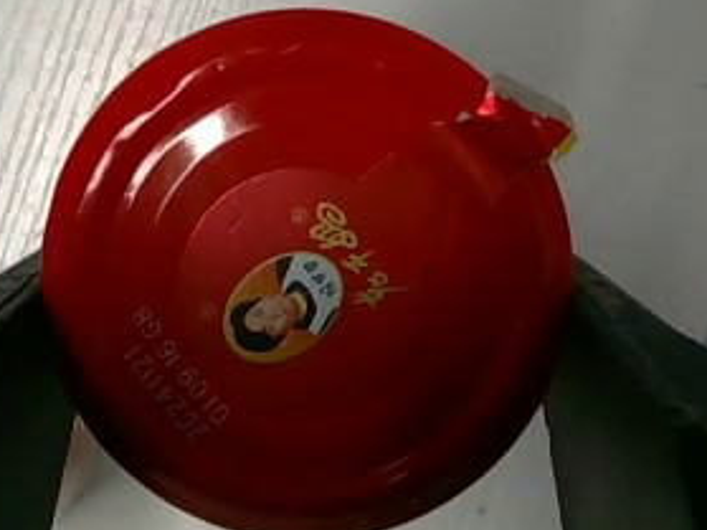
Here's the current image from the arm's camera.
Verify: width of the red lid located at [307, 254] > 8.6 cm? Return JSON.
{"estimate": false}
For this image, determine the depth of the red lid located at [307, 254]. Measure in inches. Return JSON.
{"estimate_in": 4.6}
